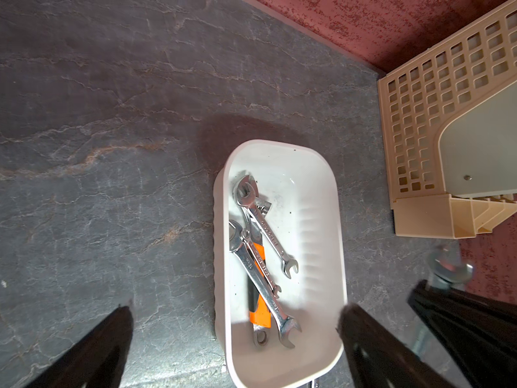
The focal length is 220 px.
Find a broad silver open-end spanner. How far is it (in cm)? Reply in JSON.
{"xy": [244, 190], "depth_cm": 28.6}
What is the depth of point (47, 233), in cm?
20.5
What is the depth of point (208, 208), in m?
0.277
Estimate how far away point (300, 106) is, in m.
0.373
